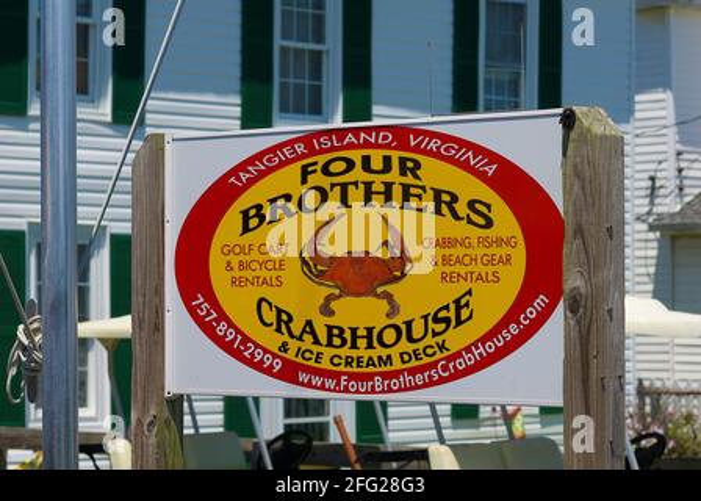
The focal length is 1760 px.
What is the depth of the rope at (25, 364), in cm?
784.8
